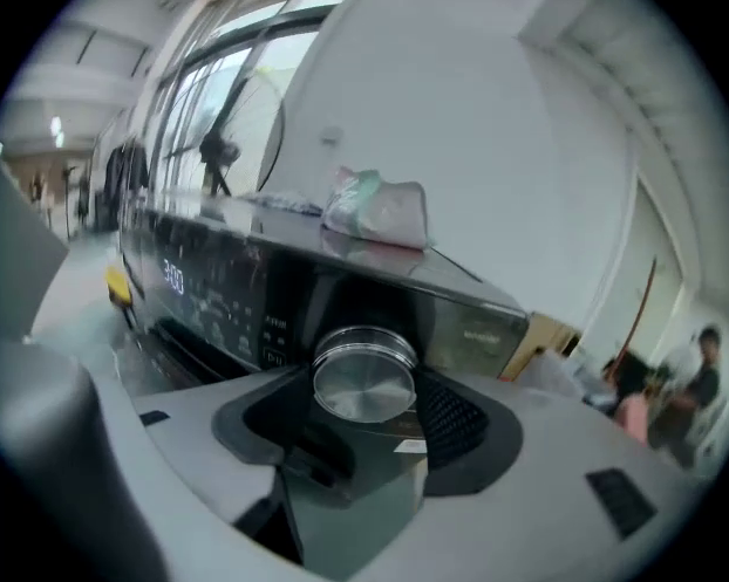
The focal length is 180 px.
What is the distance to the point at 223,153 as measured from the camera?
0.618 metres

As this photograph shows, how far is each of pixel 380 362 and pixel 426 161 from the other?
40.70 inches

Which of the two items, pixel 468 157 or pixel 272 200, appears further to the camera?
pixel 468 157

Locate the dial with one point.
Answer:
[363,379]

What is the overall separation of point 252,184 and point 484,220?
1389 mm

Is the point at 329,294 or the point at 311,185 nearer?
the point at 329,294

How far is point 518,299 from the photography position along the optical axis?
3.042ft

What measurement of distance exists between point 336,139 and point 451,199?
71.1 cm

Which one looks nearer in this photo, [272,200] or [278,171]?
[272,200]

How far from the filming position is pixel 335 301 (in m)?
0.091

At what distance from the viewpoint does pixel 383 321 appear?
0.305 feet

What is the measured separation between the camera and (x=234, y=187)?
2.680ft

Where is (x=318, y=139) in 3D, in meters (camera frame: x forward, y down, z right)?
(0.795, -0.856, -0.262)

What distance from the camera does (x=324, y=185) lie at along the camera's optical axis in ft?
2.946

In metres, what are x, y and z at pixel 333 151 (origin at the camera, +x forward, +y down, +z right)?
(0.815, -0.773, -0.171)

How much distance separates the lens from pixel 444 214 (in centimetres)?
85.7

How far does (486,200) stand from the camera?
783mm

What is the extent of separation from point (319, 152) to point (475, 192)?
0.890 meters
